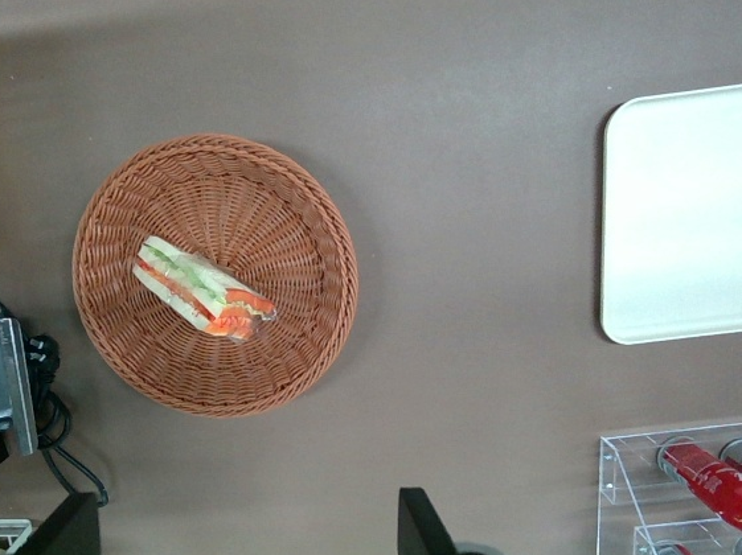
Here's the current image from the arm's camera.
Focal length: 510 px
Question: The basket width in millimetres? Digits only.
Answer: 291

